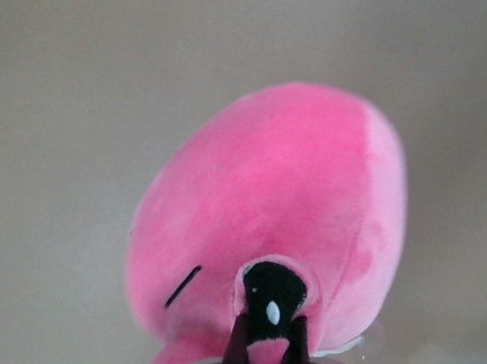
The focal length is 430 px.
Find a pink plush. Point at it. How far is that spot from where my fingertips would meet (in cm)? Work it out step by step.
Where the fingertips would meet: at (271, 337), depth ~ 16.4 cm
Pink plush: at (290, 180), depth ~ 17.7 cm
Forward = object depth - fingertip depth = 17.7 - 16.4 = 1.3 cm
Right of the fingertips ~ 0.7 cm
Down from the fingertips ~ -6.0 cm
Straight-line distance = sqrt(forward**2 + right**2 + down**2) = sqrt(1.3**2 + 0.7**2 + (-6.0)**2) = 6.2 cm
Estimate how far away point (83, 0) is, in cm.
53.1
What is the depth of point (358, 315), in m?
0.184
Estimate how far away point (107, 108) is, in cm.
58.2
